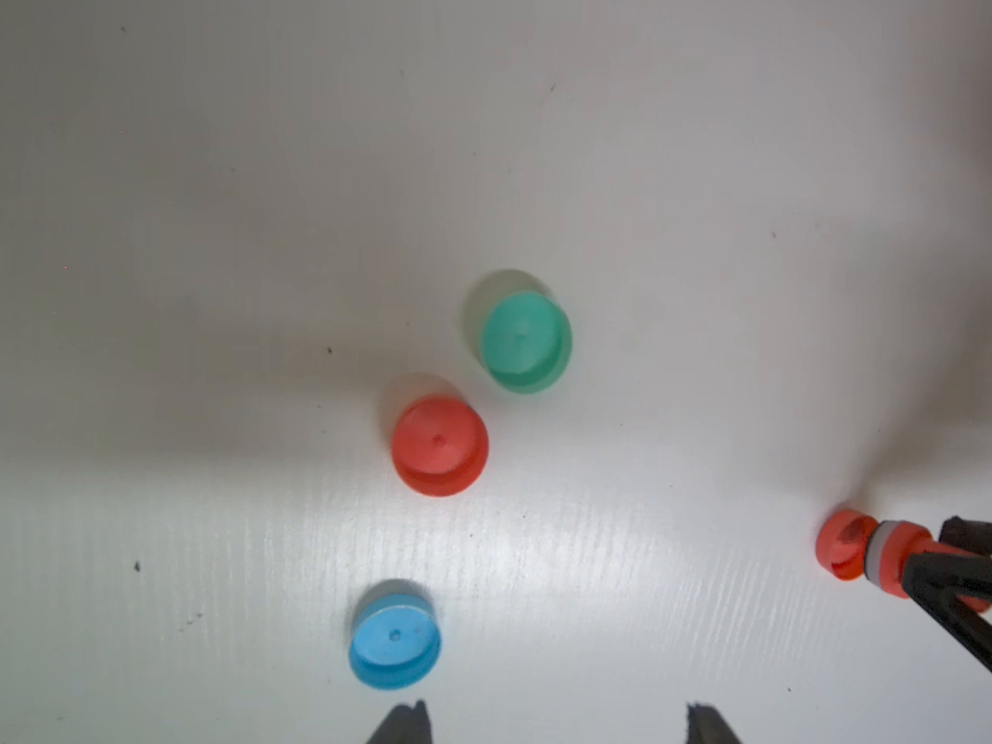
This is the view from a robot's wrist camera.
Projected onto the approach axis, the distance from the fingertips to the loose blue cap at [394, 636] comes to 2 in.
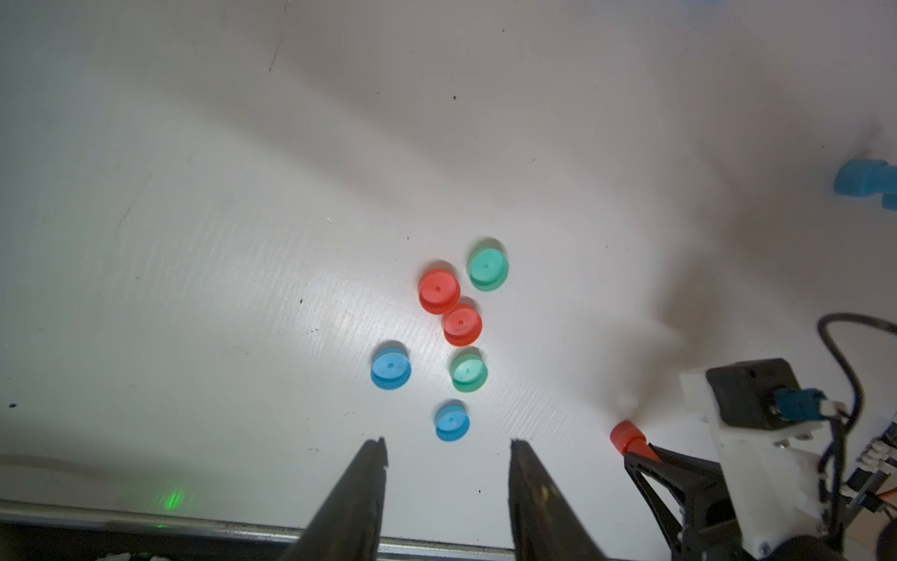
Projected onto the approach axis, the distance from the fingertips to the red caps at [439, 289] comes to 4 in.
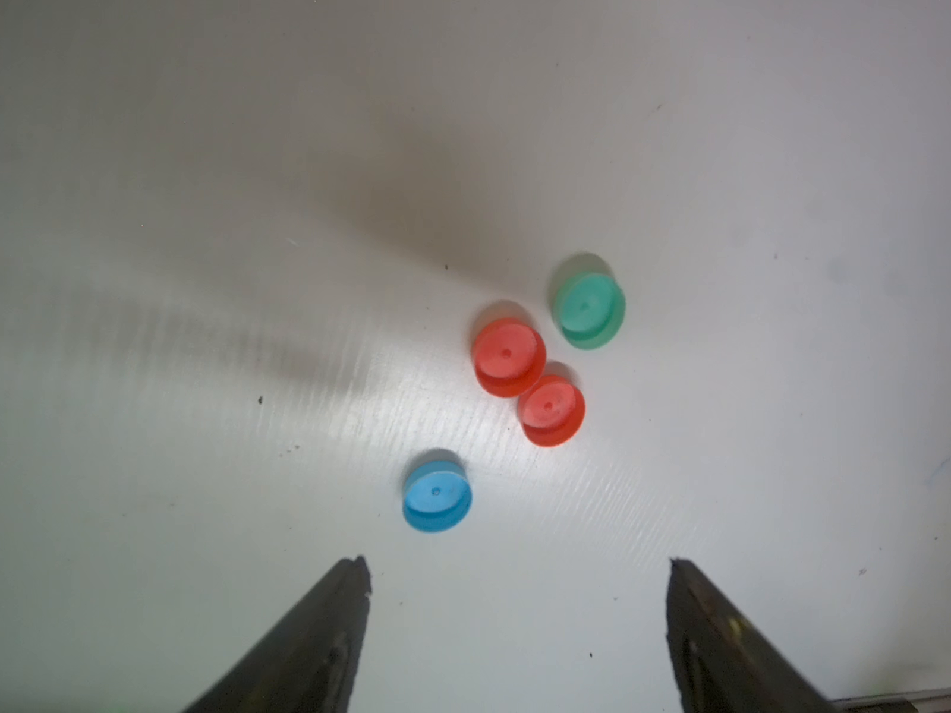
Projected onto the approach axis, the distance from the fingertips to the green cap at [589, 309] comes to 3 in.
